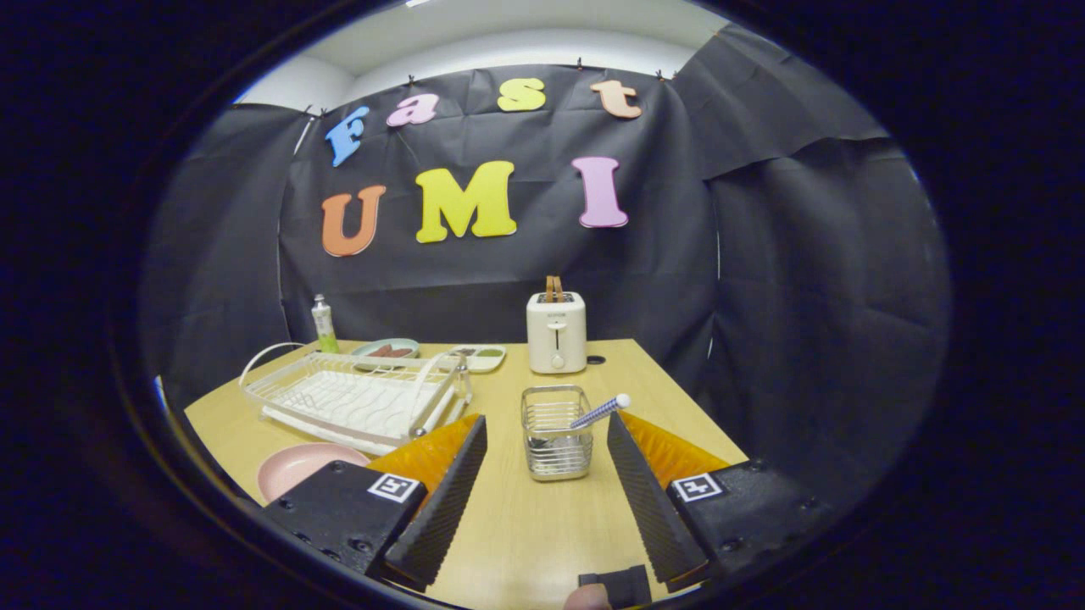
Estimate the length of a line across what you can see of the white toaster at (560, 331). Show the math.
True span ~ 11.7 cm
Edge pixels: (527, 333), (586, 331)
Span in pixels = sqrt((586 - 527)**2 + (333 - 331)**2) = 59 px
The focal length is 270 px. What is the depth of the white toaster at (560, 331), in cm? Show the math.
Depth = focal length * true span / span in pixels = 270 * 11.7 / 59 = 53.5 cm
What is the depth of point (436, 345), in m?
0.783
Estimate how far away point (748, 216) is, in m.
0.615
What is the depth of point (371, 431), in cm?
29.8
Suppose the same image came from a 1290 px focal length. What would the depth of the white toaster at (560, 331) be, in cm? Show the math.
Depth = focal length * true span / span in pixels = 1290 * 11.7 / 59 = 255.8 cm
